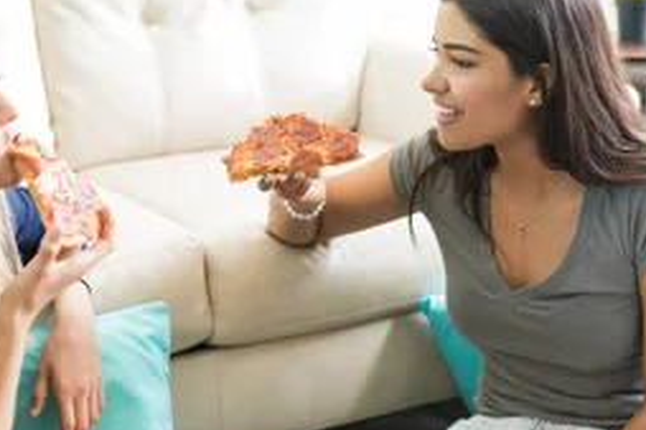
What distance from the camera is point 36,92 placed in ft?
9.17

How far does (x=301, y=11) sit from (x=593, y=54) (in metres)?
1.19

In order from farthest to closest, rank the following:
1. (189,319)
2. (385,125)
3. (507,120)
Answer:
(385,125), (189,319), (507,120)

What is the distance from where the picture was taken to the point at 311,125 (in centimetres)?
223

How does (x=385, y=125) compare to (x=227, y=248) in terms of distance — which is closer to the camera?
(x=227, y=248)

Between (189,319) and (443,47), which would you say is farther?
(189,319)

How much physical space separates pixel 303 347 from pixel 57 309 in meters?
0.57

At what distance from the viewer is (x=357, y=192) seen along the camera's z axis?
2246 mm

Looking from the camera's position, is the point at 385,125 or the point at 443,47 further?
the point at 385,125

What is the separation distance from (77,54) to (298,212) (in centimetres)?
72

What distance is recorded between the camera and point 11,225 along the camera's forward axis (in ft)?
6.37

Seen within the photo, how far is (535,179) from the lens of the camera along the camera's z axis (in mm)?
2041

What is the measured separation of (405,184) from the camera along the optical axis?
218cm

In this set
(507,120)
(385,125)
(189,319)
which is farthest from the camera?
(385,125)

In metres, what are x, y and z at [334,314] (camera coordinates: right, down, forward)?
(0.02, 0.16, 2.44)

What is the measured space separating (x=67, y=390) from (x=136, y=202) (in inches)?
25.4

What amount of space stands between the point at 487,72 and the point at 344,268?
587mm

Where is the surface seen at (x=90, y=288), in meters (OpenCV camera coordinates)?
(-0.34, 0.11, 2.22)

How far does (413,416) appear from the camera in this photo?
2.87m

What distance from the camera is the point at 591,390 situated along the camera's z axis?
2029 millimetres

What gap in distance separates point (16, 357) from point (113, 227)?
0.83 ft

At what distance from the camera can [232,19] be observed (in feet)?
9.82

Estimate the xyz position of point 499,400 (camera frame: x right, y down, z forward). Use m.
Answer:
(0.25, 0.26, 2.11)
